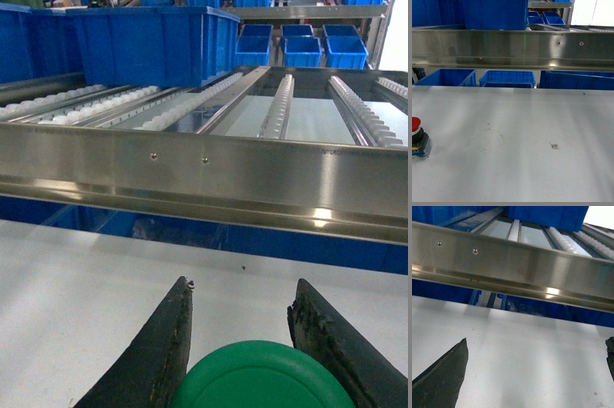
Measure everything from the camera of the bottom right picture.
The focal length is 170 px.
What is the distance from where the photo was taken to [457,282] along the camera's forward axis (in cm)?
32.0

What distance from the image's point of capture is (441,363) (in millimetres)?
81

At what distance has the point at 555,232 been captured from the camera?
2.021 feet

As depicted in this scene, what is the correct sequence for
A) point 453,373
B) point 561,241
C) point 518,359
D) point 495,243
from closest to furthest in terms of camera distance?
point 453,373 < point 495,243 < point 518,359 < point 561,241

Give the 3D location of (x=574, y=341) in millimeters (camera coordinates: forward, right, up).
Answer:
(371, 136, -76)

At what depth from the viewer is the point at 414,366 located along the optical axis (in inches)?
11.03

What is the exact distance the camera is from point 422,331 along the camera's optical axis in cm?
33.1

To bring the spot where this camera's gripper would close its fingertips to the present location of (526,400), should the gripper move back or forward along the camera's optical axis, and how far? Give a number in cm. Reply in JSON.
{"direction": "forward", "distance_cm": 16.5}

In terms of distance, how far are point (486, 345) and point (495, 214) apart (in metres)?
0.431

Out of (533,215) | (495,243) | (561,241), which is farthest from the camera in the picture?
(533,215)

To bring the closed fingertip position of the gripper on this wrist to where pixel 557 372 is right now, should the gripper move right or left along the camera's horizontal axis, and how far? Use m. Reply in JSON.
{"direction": "right", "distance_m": 0.069}

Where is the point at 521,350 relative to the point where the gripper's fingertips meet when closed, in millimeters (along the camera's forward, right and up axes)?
(233, 3, -62)

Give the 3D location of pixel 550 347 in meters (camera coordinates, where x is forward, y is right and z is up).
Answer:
(0.349, 0.077, -0.084)

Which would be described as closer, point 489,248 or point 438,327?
point 489,248

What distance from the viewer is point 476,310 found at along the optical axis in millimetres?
392

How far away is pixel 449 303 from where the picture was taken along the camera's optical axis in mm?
395

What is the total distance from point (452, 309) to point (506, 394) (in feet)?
0.704

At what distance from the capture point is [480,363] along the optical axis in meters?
0.300

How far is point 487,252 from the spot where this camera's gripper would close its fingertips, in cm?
21.7

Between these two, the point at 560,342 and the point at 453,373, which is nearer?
the point at 453,373

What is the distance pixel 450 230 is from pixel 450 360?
0.780 feet

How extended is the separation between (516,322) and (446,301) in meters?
0.166

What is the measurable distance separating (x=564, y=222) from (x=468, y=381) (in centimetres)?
71.4

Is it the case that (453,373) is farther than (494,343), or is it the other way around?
(494,343)

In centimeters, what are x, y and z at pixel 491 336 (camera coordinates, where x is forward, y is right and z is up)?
(34.6, -4.3, -5.9)

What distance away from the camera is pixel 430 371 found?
0.077m

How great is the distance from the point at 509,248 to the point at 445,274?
0.132m
